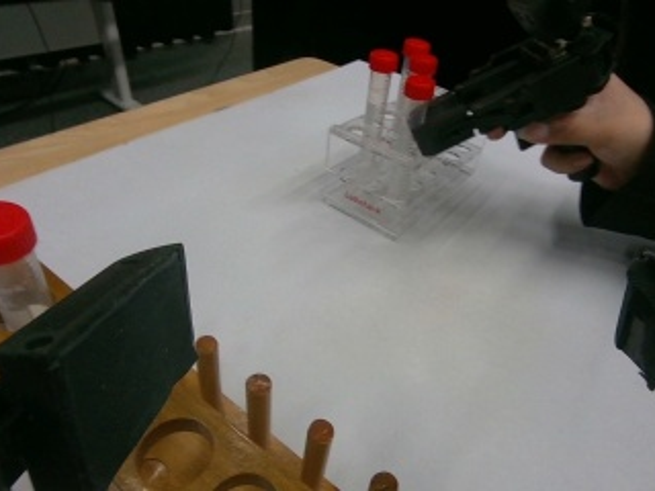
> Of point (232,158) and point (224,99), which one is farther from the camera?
Point (224,99)
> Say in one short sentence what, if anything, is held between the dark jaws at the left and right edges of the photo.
Nothing is held between those jaws, which are wide apart.
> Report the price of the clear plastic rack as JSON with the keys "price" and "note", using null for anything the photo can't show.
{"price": null, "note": "The photo doesn't show what the rack costs."}
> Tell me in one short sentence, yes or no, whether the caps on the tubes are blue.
No, the caps are red.
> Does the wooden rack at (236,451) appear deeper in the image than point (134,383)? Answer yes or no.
Yes
